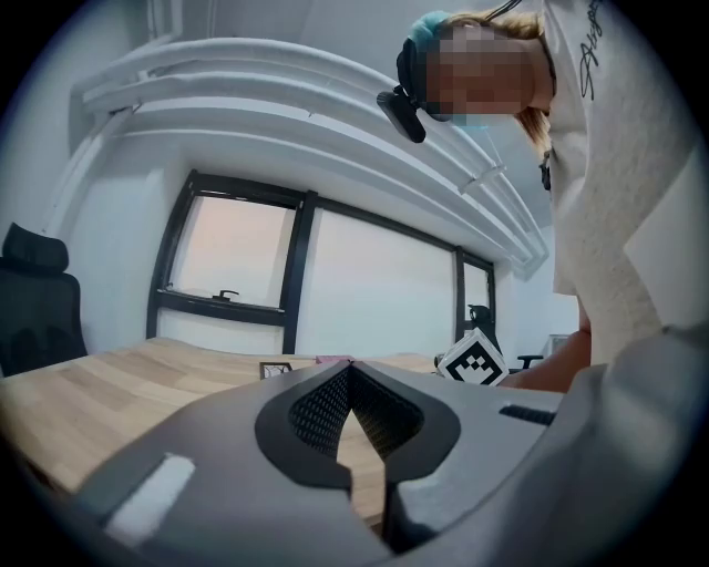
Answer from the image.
(1) Please determine how far apart the spot at pixel (x=489, y=171) and the spot at pixel (x=367, y=129) are.
A. 92 cm
B. 49 cm
Solution: A
(2) What's the depth of the spot at pixel (x=233, y=241) in this frame?
A. 98 cm
B. 52 cm
Solution: A
(3) the spot at pixel (x=374, y=384) further from lens than the spot at pixel (x=223, y=247)
A. No
B. Yes
Solution: A
(4) distance from camera to the spot at pixel (x=407, y=165)?
A. 28 cm
B. 55 cm
C. 108 cm
D. 215 cm
Solution: C
(5) If I'm looking through this camera, how far away is the spot at pixel (x=388, y=230)?
A. 148 cm
B. 75 cm
Solution: A
(6) What's the distance between the spot at pixel (x=374, y=384) and the spot at pixel (x=223, y=247)?
A. 126 cm
B. 49 cm
C. 79 cm
Solution: A
(7) Guess how far the spot at pixel (x=367, y=129) is from the lens.
A. 215 cm
B. 79 cm
C. 130 cm
Solution: B
